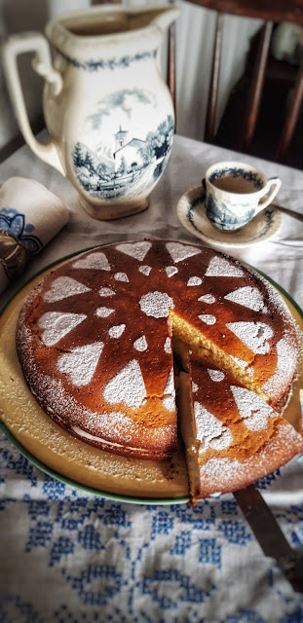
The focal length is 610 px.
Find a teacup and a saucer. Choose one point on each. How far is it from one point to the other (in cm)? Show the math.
Teacup: pixel (237, 194), depth ≈ 68.3 cm
Saucer: pixel (217, 237), depth ≈ 72.4 cm
Offset across the image ≈ 4.6 cm
Depth offset = 72.4 − 68.3 = 4.1 cm
Distance = √(offset across the image² + depth offset²) = √(4.6² + 4.1²) = 6.2 cm
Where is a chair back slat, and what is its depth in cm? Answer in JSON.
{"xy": [214, 81], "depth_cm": 91.3}
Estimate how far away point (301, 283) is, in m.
0.71
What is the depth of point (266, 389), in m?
0.57
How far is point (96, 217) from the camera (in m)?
0.76
